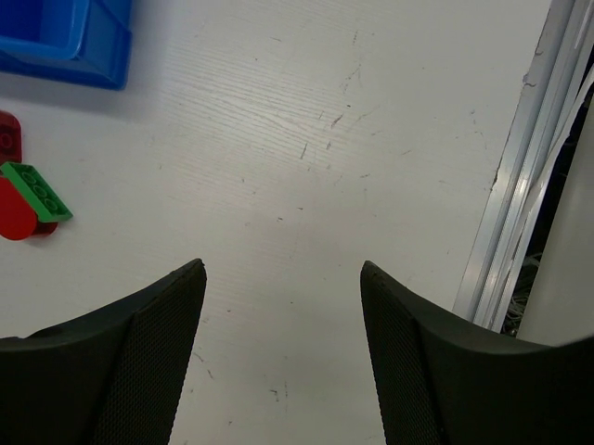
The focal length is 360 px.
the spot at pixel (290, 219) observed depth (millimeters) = 357
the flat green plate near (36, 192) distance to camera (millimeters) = 331
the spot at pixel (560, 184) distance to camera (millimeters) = 376
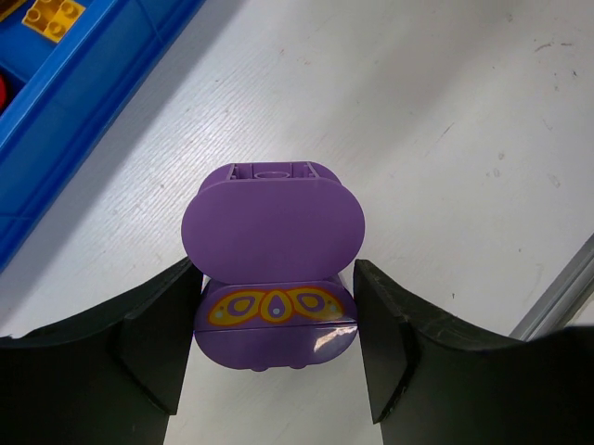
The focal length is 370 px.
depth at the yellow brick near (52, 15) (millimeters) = 254
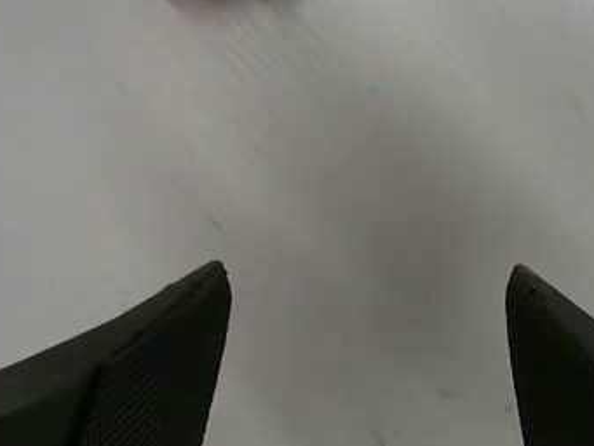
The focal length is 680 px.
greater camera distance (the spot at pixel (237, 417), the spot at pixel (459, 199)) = spot at pixel (237, 417)
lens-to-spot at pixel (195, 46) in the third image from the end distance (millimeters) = 348
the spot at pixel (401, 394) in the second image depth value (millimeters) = 84
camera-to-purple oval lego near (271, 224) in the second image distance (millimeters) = 124
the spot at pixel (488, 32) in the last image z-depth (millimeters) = 222
